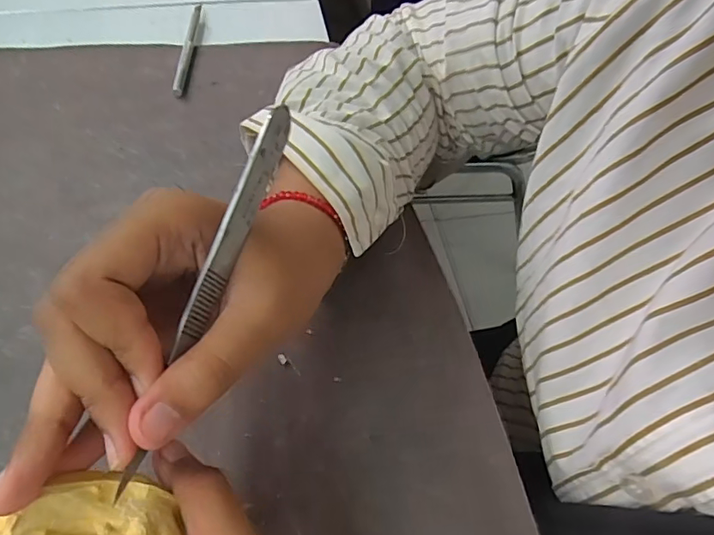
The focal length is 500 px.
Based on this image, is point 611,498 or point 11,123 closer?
point 611,498

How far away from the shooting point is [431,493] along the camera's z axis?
0.228m

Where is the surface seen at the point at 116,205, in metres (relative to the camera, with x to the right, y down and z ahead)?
(-0.152, -0.039, 0.309)

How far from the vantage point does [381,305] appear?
278 millimetres

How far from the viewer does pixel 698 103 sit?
0.196 m

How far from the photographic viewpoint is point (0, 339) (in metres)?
0.253

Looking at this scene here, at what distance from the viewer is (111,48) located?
0.405 metres

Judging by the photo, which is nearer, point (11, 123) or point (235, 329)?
point (235, 329)

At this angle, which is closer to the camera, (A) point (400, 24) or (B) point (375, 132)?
(B) point (375, 132)

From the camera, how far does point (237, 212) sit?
16.9 centimetres

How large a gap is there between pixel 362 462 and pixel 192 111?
0.902ft

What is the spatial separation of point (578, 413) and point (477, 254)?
1.113m

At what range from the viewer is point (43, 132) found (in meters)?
0.350

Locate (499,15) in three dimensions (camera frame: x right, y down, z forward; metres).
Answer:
(0.074, -0.133, 0.272)

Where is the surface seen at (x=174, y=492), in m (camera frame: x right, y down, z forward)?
(-0.060, 0.074, 0.161)

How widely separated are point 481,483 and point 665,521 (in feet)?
0.229

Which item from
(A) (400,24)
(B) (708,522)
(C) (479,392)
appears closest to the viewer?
(B) (708,522)

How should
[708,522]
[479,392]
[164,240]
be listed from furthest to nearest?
[479,392]
[708,522]
[164,240]

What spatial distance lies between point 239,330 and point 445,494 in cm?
13.3

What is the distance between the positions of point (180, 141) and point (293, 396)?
0.205 metres

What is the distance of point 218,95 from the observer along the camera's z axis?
0.382 m

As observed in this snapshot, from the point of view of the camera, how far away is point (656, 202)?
21.3 centimetres

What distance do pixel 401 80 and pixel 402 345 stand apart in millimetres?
151
